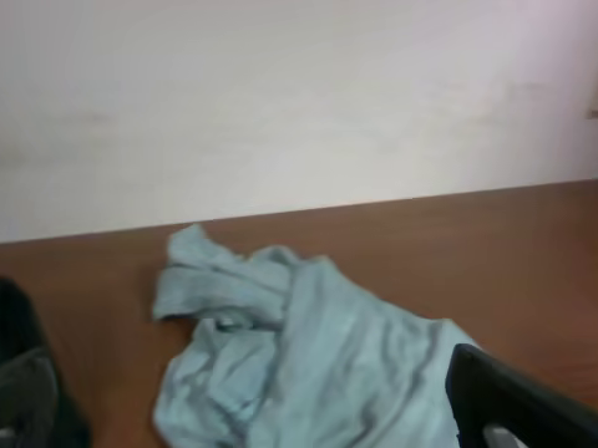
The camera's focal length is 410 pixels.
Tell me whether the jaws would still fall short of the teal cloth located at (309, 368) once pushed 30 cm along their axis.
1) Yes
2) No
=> 2) No
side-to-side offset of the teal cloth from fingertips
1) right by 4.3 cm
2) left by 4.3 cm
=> 1) right by 4.3 cm
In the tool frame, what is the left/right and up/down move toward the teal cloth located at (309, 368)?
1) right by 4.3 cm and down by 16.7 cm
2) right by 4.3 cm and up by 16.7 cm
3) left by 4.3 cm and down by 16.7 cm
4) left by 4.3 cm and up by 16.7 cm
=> 1) right by 4.3 cm and down by 16.7 cm
